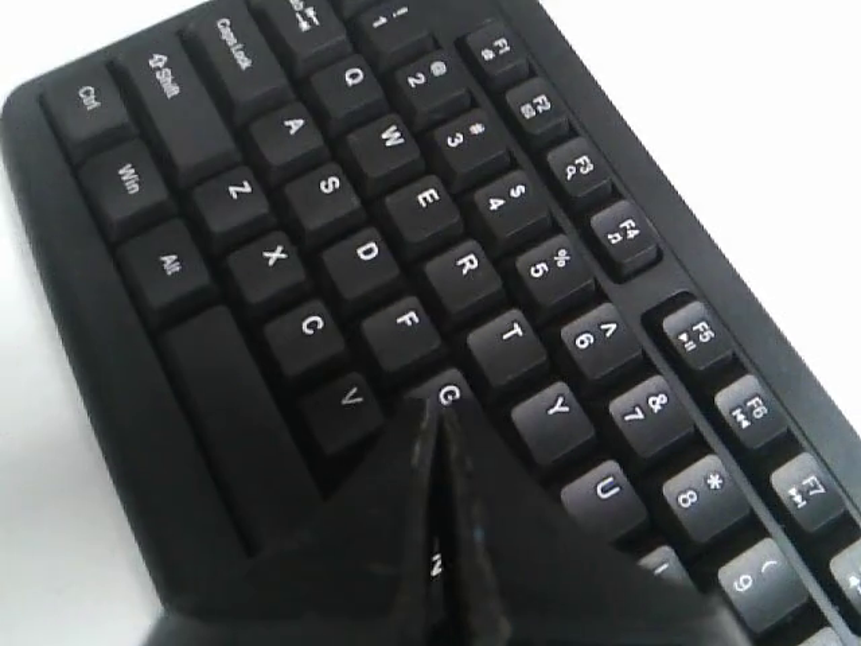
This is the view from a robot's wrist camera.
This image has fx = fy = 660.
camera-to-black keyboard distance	154mm
